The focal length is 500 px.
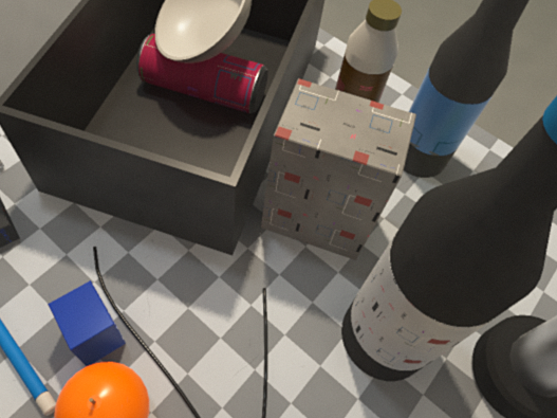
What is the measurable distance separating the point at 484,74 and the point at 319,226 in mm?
185

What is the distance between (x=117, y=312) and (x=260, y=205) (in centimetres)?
16.5

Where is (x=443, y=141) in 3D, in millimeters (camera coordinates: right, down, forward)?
(156, -65, 478)

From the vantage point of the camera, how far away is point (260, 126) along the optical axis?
0.39m

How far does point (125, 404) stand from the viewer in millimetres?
346

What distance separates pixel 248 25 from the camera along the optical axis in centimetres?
61.3

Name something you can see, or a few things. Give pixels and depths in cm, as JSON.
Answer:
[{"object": "bowl", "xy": [204, 12], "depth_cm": 52.6}, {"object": "can", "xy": [205, 77], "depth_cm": 51.3}, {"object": "bottle", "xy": [470, 66], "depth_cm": 40.5}]

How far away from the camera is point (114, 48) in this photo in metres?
0.53

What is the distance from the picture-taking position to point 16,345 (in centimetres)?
40.3

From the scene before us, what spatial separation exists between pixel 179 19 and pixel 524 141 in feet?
1.36

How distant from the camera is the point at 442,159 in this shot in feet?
1.66

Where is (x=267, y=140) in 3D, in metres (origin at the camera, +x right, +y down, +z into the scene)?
(-0.010, -0.063, 0.458)

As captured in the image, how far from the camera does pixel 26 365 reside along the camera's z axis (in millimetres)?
395

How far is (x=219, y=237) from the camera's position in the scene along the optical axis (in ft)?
1.46

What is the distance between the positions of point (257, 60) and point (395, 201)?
0.23 meters
